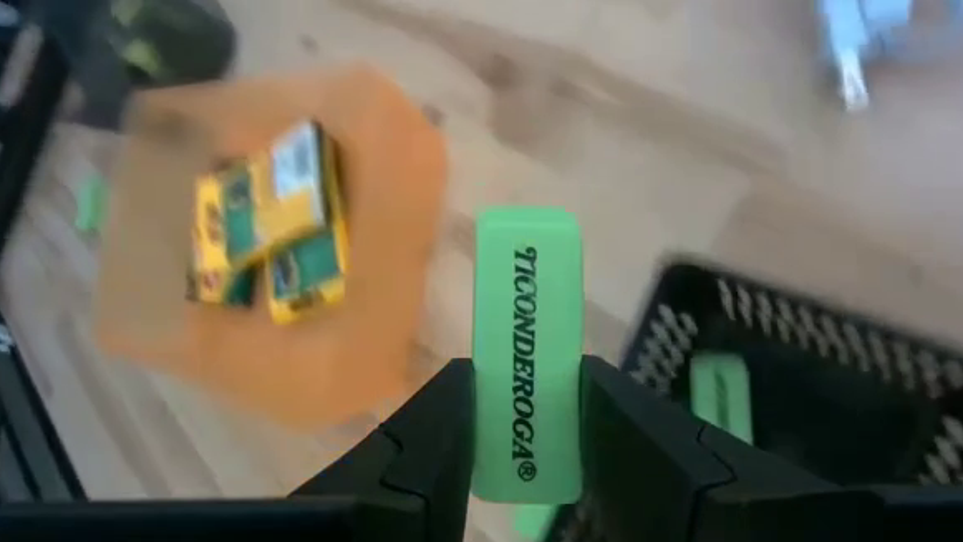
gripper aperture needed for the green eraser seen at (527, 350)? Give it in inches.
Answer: 0.8 in
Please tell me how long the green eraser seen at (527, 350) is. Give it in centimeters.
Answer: 5.6 cm
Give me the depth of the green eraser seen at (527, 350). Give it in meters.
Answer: 0.102 m
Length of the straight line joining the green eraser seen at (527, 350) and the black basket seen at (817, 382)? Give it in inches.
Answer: 6.5 in
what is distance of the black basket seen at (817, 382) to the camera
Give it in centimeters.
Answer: 20.9 cm
